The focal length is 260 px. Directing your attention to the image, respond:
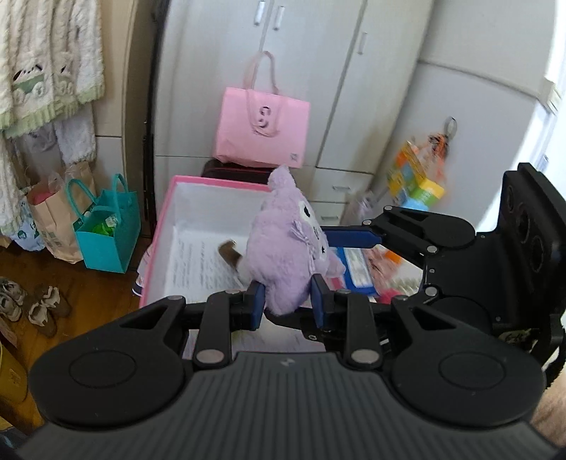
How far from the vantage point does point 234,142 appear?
0.87 meters

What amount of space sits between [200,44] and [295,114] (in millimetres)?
434

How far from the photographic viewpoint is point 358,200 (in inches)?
52.18

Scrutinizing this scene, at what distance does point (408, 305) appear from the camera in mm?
87

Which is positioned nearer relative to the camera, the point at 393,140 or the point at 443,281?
the point at 443,281

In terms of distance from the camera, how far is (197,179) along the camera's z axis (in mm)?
381

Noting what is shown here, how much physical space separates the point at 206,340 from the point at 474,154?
982mm

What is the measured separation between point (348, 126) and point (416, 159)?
0.35 m

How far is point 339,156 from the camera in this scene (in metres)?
1.18

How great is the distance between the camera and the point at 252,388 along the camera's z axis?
1.92 inches

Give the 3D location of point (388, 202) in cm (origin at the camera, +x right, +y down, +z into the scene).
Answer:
(49.4, -7.5, 120.7)

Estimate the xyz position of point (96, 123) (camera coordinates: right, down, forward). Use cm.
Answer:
(-80.7, -40.6, 86.0)

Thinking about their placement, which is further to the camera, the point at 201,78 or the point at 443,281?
the point at 201,78

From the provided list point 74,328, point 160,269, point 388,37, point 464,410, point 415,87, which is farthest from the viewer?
point 415,87

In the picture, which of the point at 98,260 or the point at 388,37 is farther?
the point at 388,37

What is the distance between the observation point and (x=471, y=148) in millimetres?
739

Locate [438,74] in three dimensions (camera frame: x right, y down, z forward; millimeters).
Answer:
(662, -628, 881)

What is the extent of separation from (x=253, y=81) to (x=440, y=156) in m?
0.75

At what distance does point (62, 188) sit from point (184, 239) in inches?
28.46

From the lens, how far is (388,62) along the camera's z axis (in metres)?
0.94

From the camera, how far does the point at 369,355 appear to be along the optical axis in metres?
0.06

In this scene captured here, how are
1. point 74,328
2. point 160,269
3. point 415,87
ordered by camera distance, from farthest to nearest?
point 415,87 → point 74,328 → point 160,269

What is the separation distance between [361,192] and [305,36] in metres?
0.83
